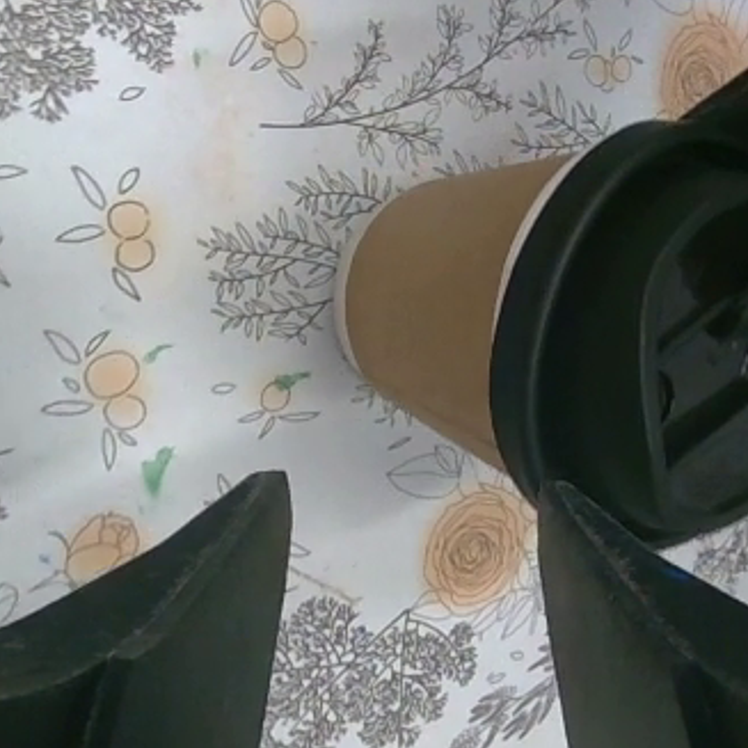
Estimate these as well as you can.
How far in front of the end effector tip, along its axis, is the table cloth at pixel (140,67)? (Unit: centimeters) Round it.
Roughly 11cm ahead of the tips.
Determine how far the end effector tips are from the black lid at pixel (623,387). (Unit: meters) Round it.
roughly 0.04m
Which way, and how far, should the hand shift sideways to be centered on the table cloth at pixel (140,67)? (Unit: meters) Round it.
Roughly 0.06m to the left for the table cloth at pixel (140,67).
